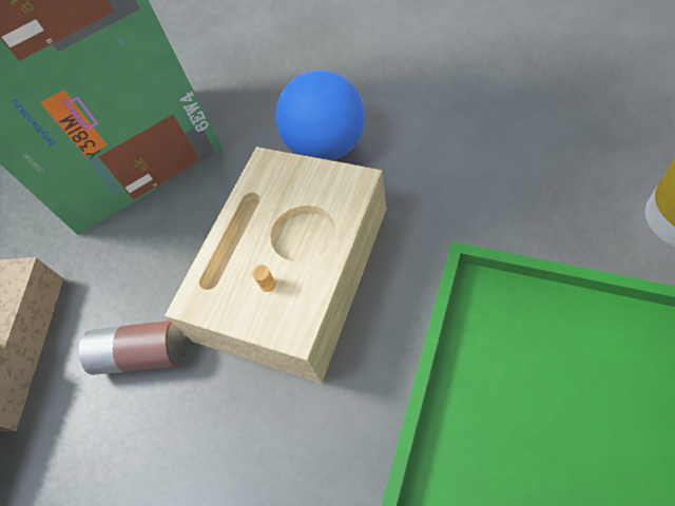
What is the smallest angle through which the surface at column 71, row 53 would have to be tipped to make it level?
90°

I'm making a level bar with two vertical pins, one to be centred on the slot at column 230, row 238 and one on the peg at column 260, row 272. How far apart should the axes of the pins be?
1.5 inches

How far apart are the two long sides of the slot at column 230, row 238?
0.4 inches

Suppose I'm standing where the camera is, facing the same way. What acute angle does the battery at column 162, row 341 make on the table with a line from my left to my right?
3°

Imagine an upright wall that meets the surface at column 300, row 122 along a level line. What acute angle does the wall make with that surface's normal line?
52°

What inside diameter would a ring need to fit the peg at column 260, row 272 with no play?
0.3 inches

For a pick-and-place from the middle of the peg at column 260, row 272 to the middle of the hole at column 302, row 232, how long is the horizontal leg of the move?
1.4 inches

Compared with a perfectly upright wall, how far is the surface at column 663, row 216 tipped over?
1°

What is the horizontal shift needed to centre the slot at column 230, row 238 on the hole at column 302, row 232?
1.6 inches

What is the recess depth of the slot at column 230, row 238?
0.4 inches

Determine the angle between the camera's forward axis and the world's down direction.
31°

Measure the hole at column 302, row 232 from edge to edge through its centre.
1.4 inches

